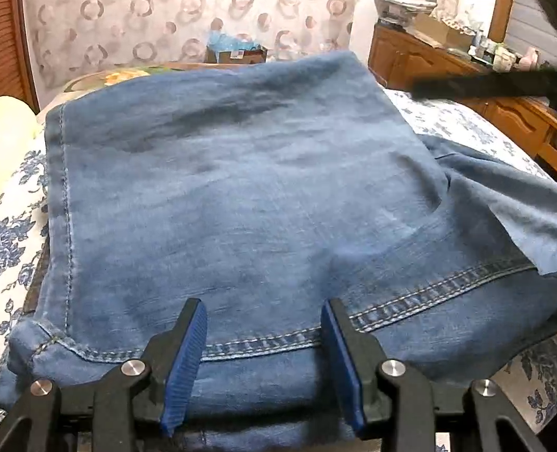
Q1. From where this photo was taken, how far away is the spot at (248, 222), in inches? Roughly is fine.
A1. 6 in

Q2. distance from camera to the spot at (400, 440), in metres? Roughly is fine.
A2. 0.05 m

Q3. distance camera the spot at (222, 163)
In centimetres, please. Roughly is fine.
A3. 16 cm

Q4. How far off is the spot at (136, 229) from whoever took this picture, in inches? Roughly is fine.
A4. 5 in

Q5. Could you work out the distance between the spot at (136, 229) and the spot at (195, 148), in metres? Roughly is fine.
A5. 0.06 m

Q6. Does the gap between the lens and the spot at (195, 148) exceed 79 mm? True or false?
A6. true

